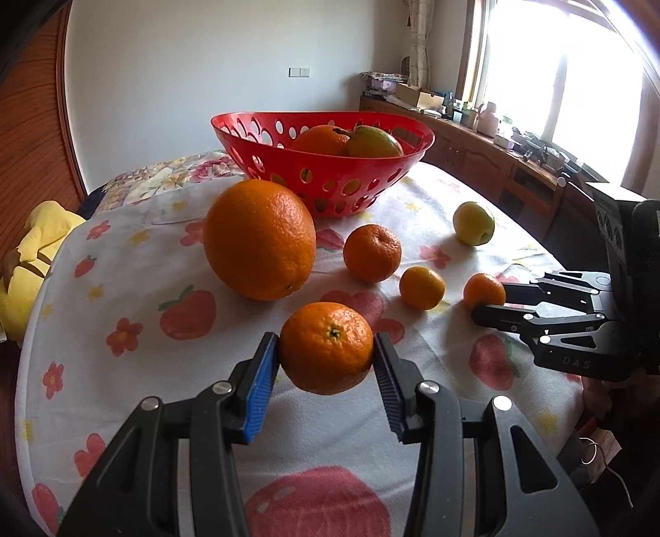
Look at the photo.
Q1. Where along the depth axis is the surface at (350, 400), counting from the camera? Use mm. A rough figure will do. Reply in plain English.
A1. Estimated at 134 millimetres.

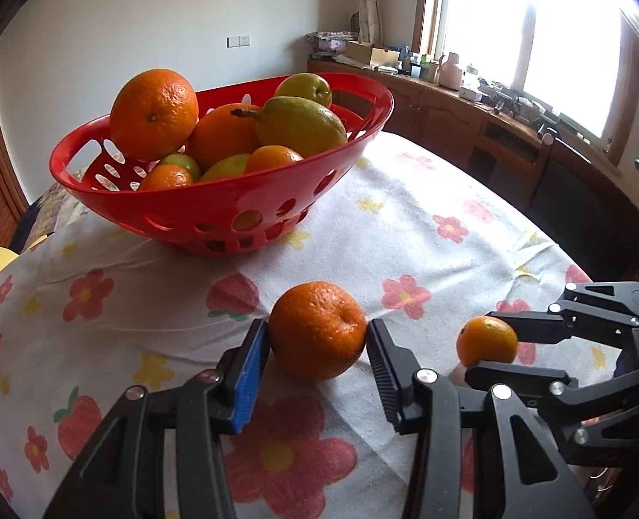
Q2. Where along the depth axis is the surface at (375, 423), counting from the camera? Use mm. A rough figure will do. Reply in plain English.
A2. Estimated at 108 millimetres.

